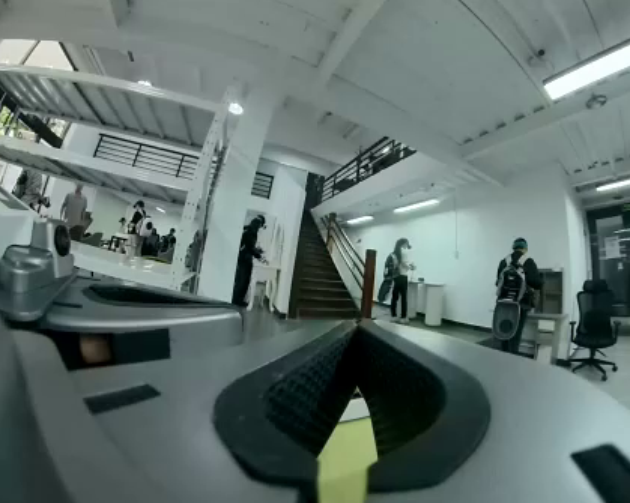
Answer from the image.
<question>depth of point (388, 131)</question>
<answer>2.08 meters</answer>
<question>Estimate the distance from the camera to point (527, 27).</question>
<answer>0.67 meters</answer>
<question>Order point (523, 221) and point (298, 90) by distance to the camera: which is closest?</question>
<answer>point (298, 90)</answer>
<question>What is the true 3D distance from point (523, 221) to point (388, 131)?</question>
<answer>2.53 meters</answer>
<question>Depth estimate for point (337, 3), please.</question>
<answer>1.03 meters</answer>
<question>Need to know if point (296, 198) is further from the camera than point (345, 36).</question>
<answer>yes</answer>
<question>Please determine how far apart point (298, 90) and point (296, 198) are.</question>
<answer>2.26 meters</answer>
